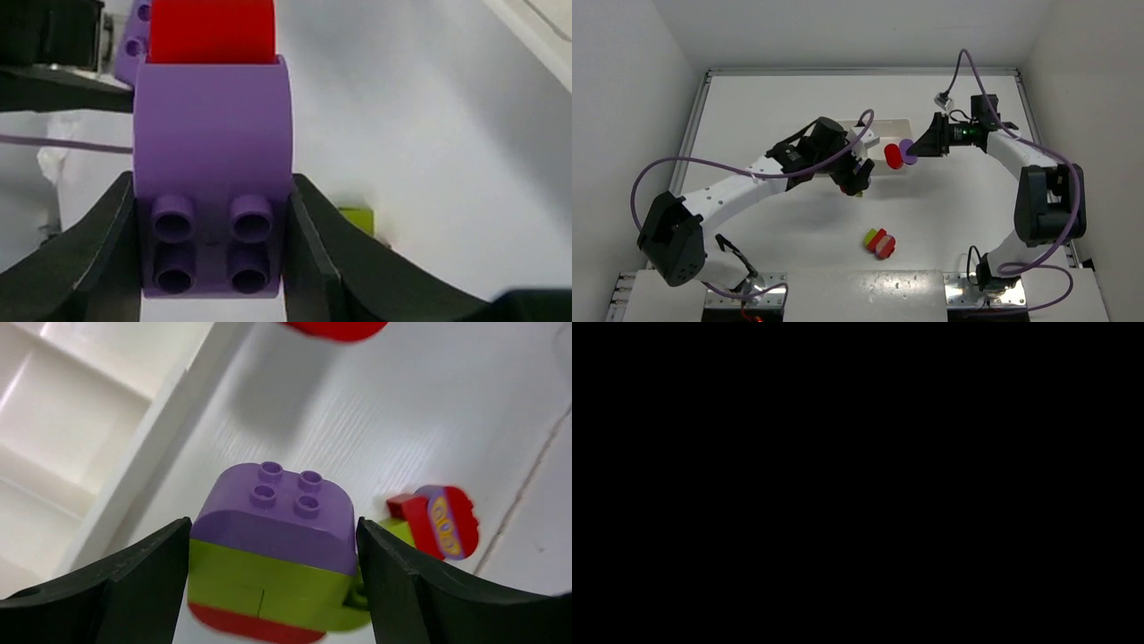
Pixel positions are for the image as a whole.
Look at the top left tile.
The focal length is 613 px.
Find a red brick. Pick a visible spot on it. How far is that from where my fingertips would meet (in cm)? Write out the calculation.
Where the fingertips would meet: at (213, 187), depth ≈ 14.9 cm
Red brick: at (213, 25), depth ≈ 14.9 cm
Forward = object depth - fingertip depth = 14.9 - 14.9 = 0.0 cm
Right of the fingertips ≈ 0.0 cm
Down from the fingertips ≈ -3.9 cm
Distance = sqrt(forward^2 + right^2 + down^2) = sqrt(0.0^2 + 0.0^2 + (-3.9)^2) = 3.9 cm
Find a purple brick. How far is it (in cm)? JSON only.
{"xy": [214, 162], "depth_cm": 12.1}
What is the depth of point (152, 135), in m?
0.120
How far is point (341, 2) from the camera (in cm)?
41.6
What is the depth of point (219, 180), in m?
0.122
